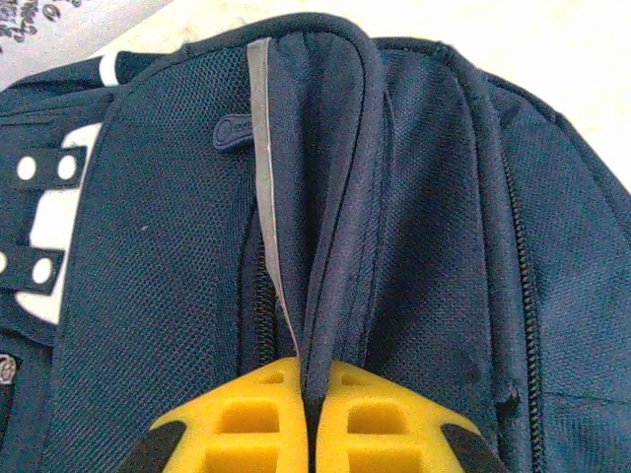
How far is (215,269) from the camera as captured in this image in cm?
11.5

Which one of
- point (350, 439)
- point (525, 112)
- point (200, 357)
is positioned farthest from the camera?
point (525, 112)

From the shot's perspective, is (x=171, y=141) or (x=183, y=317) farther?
(x=171, y=141)

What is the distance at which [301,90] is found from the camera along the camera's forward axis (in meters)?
0.111

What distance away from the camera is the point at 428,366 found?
0.319 feet

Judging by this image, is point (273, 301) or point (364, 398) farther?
point (273, 301)

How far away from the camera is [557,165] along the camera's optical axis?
0.122m

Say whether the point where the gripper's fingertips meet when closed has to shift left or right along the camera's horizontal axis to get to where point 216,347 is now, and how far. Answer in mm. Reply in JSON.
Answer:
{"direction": "left", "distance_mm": 27}

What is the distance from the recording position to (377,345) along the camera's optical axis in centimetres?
10.6

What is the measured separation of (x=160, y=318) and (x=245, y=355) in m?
0.030

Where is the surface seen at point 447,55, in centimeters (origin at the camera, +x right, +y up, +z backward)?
(4.4, 5.9, -12.3)

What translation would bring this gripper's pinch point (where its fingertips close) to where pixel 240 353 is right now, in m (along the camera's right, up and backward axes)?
(-0.020, 0.003, -0.013)

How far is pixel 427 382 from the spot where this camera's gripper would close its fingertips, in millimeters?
29

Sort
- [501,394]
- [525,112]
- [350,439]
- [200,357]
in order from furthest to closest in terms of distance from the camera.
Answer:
[525,112] → [200,357] → [501,394] → [350,439]

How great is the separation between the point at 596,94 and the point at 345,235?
1.200 feet

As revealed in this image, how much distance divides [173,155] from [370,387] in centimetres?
10.0

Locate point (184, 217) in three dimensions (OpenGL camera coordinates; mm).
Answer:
(-39, 7, -123)

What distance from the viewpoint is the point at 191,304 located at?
0.376 feet

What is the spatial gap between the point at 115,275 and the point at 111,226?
0.060ft

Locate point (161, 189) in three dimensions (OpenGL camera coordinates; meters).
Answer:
(-0.049, 0.017, -0.130)

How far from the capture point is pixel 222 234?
0.118 m

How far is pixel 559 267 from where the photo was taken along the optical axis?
0.352 feet

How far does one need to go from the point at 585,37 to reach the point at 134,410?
44.7 cm

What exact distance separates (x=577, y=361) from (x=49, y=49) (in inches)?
18.27

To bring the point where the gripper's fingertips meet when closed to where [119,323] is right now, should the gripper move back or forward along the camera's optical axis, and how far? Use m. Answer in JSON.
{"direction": "forward", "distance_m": 0.025}

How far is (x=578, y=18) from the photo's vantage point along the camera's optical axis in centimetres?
35.5
